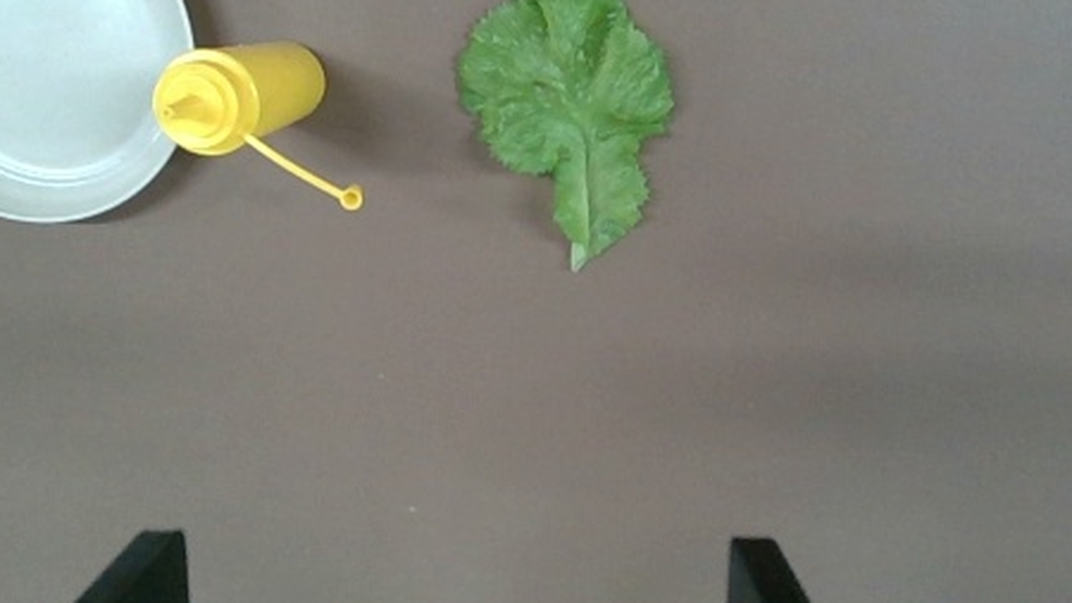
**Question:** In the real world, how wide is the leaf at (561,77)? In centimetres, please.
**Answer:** 11.0

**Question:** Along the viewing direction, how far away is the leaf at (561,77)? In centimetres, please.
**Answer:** 52.4

